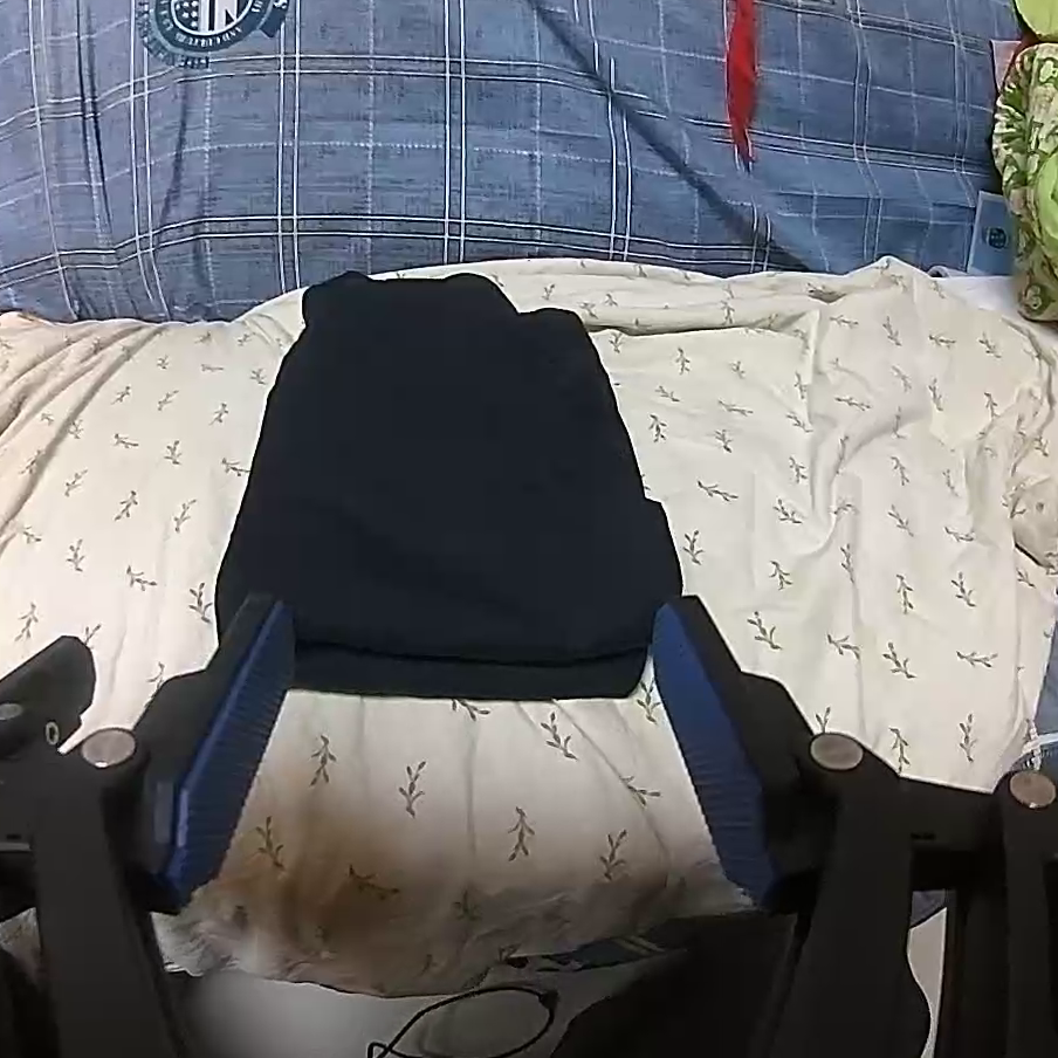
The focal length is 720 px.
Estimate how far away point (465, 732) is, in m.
0.342
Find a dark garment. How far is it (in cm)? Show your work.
Position in the image: (450, 516)
Opposite edges: (248, 482), (642, 490)
Apparent span = √((642 − 248)² + (490 − 482)²) = 394 px
Actual span ≈ 22.4 cm
Distance = focal length × actual span ÷ apparent span = 720 × 22.4 ÷ 394 = 40.9 cm
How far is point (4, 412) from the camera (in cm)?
51.7
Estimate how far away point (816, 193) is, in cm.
67.1
